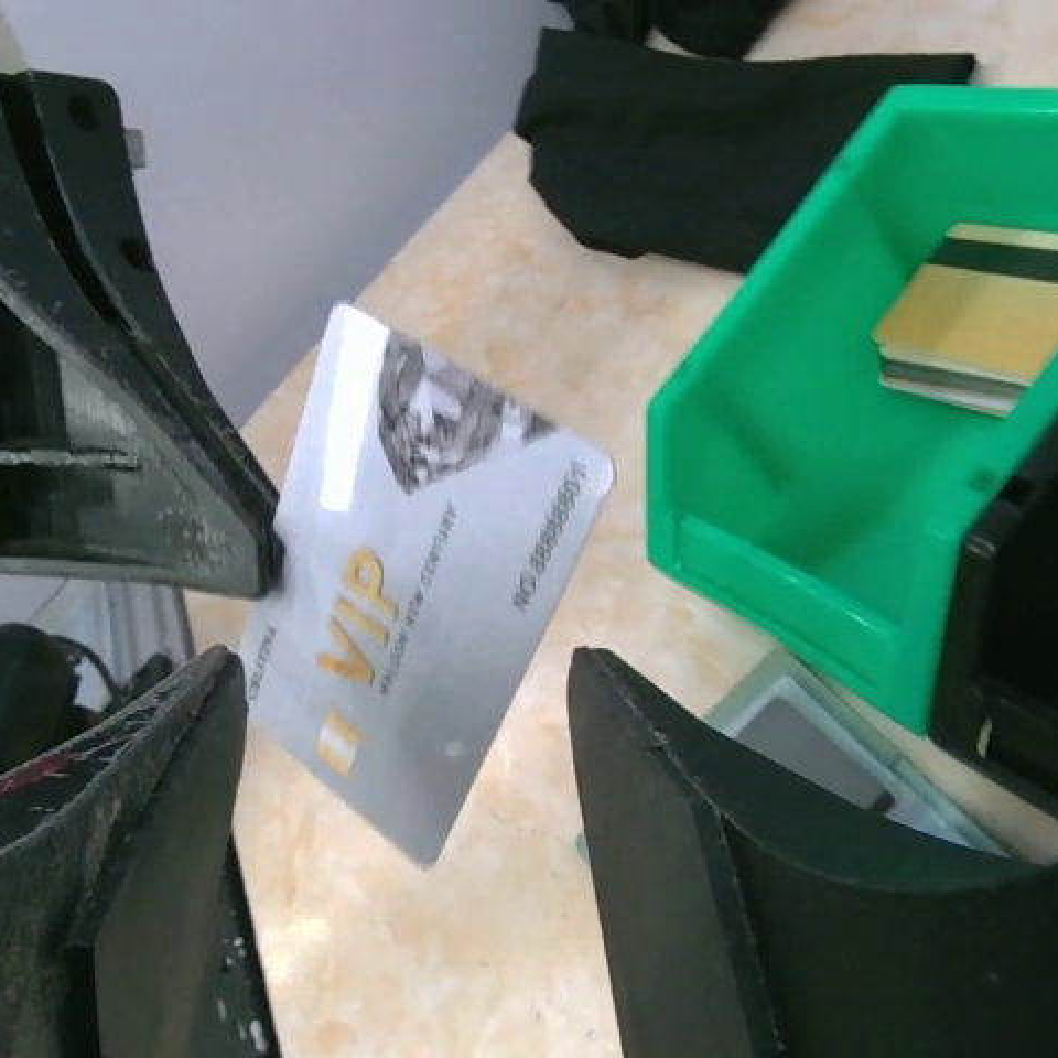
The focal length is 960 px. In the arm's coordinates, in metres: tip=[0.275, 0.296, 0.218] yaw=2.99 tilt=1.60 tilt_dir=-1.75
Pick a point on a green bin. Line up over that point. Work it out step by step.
Green bin: pixel (823, 483)
Going straight down, the gripper lands at: (444, 690)
Gap right in the picture ≈ 0.039 m
Gap up in the picture ≈ 0.168 m
Picture right, in the arm's axes = (cos(yaw), sin(yaw)) = (cos(2.99), sin(2.99)) = (-0.989, 0.151)
Picture up, in the arm's axes = (-sin(yaw), cos(yaw)) = (-0.151, -0.989)
Move = gap right * picture right + gap up * picture up = 0.039 * (-0.989, 0.151) + 0.168 * (-0.151, -0.989) = (-0.064, -0.160) m
Goal = tip + move = (0.275, 0.296) + (-0.064, -0.160) = (0.211, 0.136) m
Length of the move = sqrt((-0.064)^2 + (-0.160)^2) = 0.172 m
Already lined up (within 0.02 m)? 0.172 >= 0.02, so no
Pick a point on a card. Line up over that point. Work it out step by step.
Card: pixel (446, 490)
Going straight down, the gripper lands at: (444, 690)
Gap right in the picture ≈ 0.016 m
Gap up in the picture ≈ 0.019 m
Picture right, in the arm's axes = (cos(yaw), sin(yaw)) = (cos(2.99), sin(2.99)) = (-0.989, 0.151)
Picture up, in the arm's axes = (-sin(yaw), cos(yaw)) = (-0.151, -0.989)
Move = gap right * picture right + gap up * picture up = 0.016 * (-0.989, 0.151) + 0.019 * (-0.151, -0.989) = (-0.019, -0.016) m
Goal = tip + move = (0.275, 0.296) + (-0.019, -0.016) = (0.256, 0.280) m
Length of the move = sqrt((-0.019)^2 + (-0.016)^2) = 0.025 m
Already lined up (within 0.02 m)? 0.025 >= 0.02, so no
